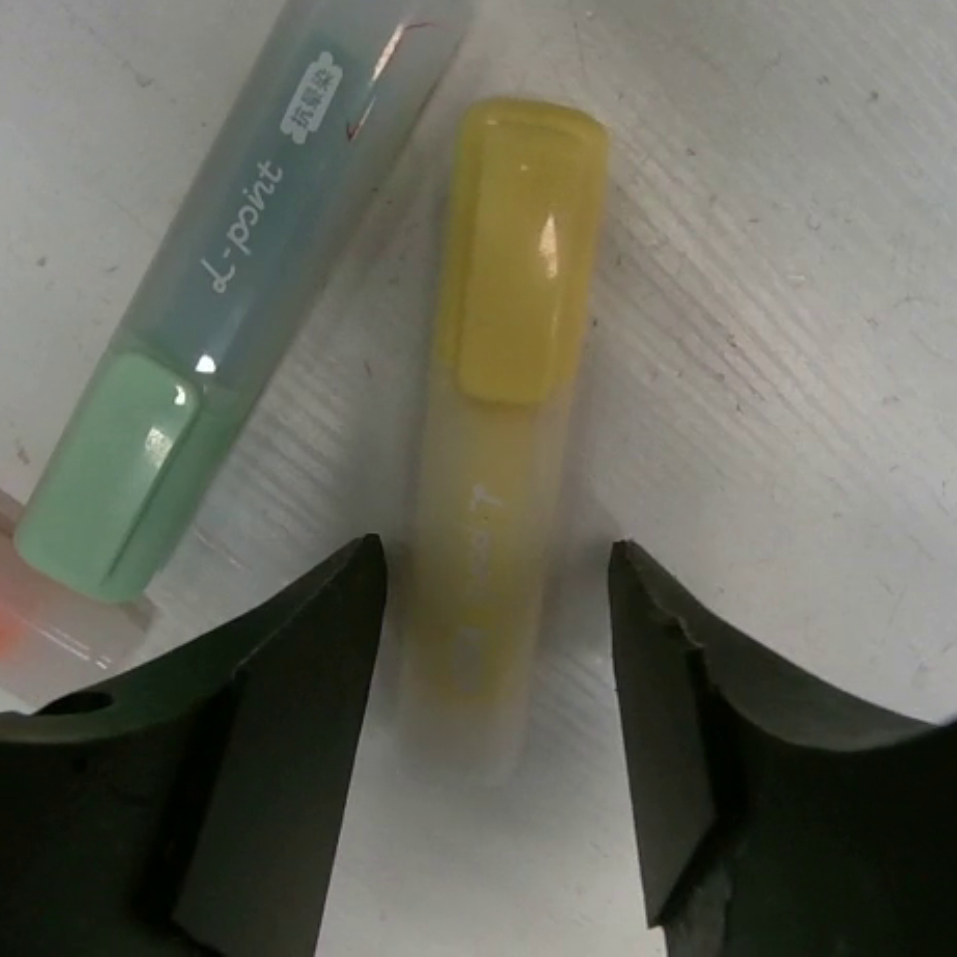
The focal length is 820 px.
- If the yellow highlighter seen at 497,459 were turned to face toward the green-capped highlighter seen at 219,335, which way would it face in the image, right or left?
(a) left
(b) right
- (a) left
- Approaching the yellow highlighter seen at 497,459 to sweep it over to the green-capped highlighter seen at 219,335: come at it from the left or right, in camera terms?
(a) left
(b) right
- (b) right
